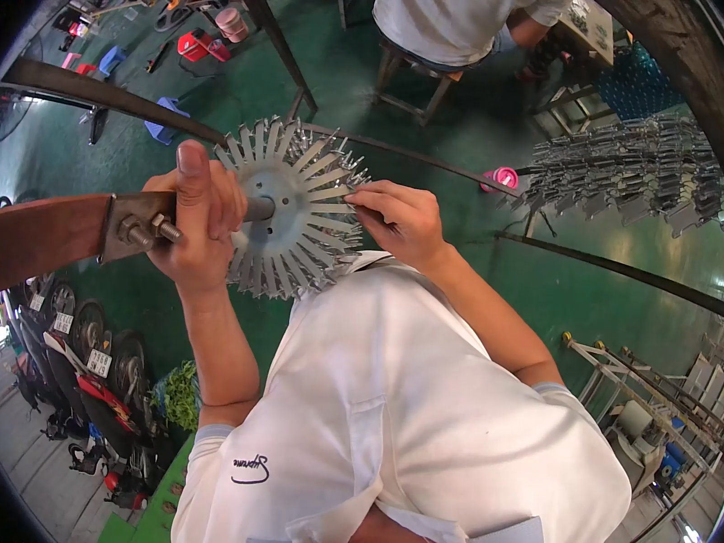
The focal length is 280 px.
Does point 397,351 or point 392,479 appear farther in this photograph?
point 397,351

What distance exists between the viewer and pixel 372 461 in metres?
0.14

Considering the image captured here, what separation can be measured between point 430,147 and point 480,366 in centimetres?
151.3

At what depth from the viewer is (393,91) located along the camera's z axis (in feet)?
4.34

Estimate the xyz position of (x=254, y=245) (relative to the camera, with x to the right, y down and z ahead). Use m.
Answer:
(-0.127, -0.031, 0.312)

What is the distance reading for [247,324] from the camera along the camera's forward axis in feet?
4.79

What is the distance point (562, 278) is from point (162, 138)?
274.4 centimetres

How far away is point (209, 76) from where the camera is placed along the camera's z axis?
48.05 inches

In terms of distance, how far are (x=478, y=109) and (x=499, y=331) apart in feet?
5.49

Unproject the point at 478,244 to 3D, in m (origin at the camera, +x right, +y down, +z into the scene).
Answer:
(0.689, -0.158, 1.550)

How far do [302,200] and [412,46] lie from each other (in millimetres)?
621

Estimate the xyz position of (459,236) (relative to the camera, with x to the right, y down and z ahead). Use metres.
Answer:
(0.583, -0.209, 1.586)

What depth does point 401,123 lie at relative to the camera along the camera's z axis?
4.557ft

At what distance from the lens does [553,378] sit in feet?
0.97

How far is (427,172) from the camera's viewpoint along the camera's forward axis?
1554mm

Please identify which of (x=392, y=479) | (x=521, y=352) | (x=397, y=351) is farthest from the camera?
(x=521, y=352)

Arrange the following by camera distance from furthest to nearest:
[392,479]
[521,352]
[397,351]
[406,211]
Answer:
1. [521,352]
2. [406,211]
3. [397,351]
4. [392,479]

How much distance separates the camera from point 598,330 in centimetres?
170.4

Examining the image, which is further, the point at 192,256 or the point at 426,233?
the point at 426,233

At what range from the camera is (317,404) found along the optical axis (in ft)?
0.67

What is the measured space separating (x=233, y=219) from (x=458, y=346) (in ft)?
0.67

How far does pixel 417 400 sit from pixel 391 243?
179 mm

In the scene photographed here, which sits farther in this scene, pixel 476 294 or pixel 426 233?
pixel 476 294
